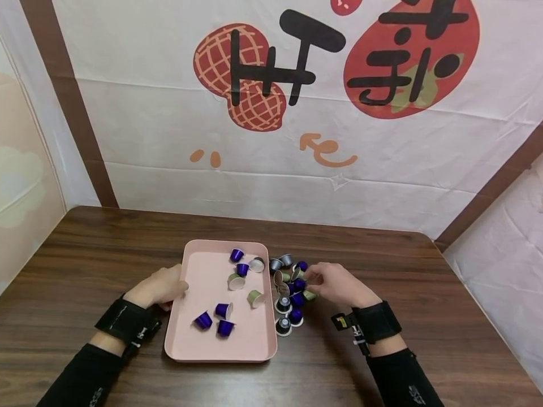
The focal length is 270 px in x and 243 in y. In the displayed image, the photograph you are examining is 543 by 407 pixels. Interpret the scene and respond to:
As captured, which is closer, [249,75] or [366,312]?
[366,312]

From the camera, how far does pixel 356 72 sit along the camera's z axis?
51.4 cm

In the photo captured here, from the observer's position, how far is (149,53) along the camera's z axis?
0.436 m

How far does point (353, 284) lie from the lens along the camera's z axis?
48.0cm

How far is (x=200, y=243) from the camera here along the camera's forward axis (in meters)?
0.614

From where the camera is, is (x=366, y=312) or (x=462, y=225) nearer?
(x=366, y=312)

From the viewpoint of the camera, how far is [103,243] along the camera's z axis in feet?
2.002

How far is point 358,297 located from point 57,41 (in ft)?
2.217

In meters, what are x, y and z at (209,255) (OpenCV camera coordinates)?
(-0.144, 0.133, 0.616)

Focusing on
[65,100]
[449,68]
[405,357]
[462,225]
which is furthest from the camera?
[462,225]

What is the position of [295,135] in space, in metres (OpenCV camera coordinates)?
(0.052, -0.165, 0.597)

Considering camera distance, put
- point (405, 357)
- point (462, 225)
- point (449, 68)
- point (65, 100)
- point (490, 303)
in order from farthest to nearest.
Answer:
point (462, 225) > point (490, 303) > point (449, 68) > point (65, 100) > point (405, 357)

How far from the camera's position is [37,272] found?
1.689ft

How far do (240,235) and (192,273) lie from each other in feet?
0.536

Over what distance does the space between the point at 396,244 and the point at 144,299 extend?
662 millimetres

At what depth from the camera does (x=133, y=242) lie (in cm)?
62.9

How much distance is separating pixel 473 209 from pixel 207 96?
0.750 metres

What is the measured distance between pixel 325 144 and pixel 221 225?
355mm

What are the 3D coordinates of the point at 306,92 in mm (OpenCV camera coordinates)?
(67, -238, 532)

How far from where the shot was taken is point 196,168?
618mm

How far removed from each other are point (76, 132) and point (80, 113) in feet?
0.172

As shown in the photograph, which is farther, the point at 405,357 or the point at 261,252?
the point at 261,252

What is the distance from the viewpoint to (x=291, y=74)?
50.3 cm
